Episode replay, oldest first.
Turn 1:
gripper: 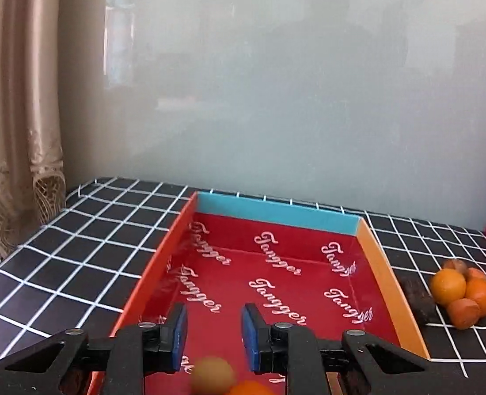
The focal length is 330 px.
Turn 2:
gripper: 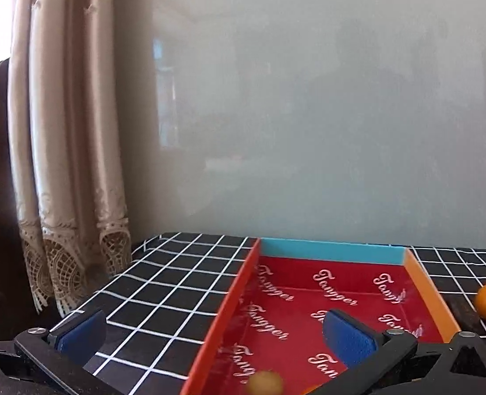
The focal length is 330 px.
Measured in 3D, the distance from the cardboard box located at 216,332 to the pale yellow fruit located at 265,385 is 4.8 cm.
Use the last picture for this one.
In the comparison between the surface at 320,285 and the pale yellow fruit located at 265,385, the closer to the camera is the pale yellow fruit located at 265,385.
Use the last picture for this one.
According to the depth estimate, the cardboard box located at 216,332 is 19.6 cm from the camera.
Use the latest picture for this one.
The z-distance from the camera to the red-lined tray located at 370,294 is 33.7 cm.
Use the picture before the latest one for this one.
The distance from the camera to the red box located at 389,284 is 22.1 cm.
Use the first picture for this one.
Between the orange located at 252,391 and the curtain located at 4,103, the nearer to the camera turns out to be the orange.
